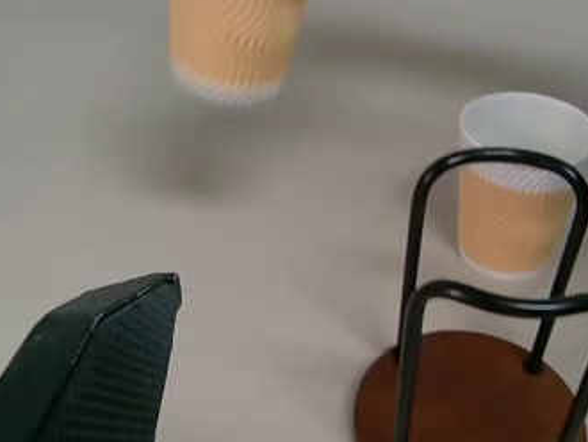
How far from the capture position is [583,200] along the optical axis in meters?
0.264

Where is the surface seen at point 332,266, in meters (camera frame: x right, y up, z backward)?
(0.022, -0.026, -0.398)

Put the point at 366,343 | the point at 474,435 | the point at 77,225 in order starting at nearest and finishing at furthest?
the point at 474,435, the point at 366,343, the point at 77,225

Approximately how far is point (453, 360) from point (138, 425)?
268 mm

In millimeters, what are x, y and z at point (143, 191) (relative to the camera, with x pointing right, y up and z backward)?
(-96, 19, -458)

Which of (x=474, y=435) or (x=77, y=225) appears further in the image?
(x=77, y=225)

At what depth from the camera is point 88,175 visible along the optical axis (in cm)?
47.4

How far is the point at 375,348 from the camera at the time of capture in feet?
1.151

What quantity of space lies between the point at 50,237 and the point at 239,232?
0.369 ft

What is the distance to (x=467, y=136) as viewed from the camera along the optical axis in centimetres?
35.5

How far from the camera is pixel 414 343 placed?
0.237m

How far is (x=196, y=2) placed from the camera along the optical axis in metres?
0.311

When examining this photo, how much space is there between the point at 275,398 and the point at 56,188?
224 mm

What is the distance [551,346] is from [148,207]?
0.825 ft

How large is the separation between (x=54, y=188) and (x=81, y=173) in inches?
0.80

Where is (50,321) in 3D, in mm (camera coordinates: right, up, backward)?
(-27, -11, -79)

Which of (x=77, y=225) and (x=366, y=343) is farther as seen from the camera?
(x=77, y=225)

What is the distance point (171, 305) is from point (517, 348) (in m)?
0.271

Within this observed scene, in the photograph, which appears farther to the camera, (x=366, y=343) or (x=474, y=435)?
(x=366, y=343)

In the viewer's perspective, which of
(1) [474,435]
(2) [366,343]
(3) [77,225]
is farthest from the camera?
(3) [77,225]

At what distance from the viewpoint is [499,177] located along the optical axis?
0.347 metres

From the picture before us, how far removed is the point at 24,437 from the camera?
6.3cm

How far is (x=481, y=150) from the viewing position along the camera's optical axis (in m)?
0.278
